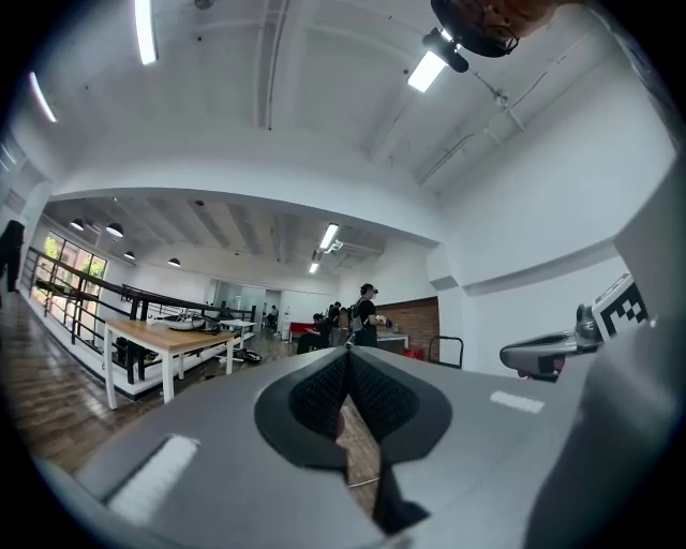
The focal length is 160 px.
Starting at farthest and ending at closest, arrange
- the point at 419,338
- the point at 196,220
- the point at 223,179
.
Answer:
the point at 196,220, the point at 419,338, the point at 223,179

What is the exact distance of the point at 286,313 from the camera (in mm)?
17613

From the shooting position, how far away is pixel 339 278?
20.455 metres

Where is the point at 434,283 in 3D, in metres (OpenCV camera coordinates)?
(4.031, 0.574, 6.814)

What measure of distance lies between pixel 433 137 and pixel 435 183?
226.8 centimetres

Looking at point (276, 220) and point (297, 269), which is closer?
point (276, 220)

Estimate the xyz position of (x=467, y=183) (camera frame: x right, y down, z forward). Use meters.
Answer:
(5.369, -3.829, 5.647)

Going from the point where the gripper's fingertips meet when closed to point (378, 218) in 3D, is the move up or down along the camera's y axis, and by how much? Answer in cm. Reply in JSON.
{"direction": "up", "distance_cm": 196.9}

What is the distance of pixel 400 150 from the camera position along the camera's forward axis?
5855mm

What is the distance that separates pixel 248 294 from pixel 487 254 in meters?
20.601

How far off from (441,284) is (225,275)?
20209 mm

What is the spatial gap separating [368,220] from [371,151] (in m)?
3.398

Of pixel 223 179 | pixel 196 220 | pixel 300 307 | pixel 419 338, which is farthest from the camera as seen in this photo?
pixel 300 307

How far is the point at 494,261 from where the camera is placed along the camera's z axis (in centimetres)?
461.8

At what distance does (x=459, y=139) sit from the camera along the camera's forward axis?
4455 mm

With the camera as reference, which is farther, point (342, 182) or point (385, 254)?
point (385, 254)

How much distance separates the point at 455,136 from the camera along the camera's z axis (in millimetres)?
4603

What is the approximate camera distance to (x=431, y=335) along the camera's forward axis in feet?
24.515

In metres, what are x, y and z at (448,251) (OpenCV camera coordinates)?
(4.433, -0.841, 6.302)

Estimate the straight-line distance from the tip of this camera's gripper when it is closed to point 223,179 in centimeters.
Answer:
640.7

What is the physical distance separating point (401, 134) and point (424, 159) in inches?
76.72

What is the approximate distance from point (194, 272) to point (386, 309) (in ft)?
67.949

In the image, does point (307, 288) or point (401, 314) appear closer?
point (401, 314)

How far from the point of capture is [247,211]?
1070.5 centimetres

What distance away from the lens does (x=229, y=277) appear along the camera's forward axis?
1621.4cm

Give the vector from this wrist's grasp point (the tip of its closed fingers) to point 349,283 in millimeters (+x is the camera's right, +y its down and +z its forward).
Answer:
(479, 1314, 17339)

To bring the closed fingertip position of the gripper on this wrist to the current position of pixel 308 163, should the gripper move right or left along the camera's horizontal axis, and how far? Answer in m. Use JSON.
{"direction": "left", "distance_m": 1.364}
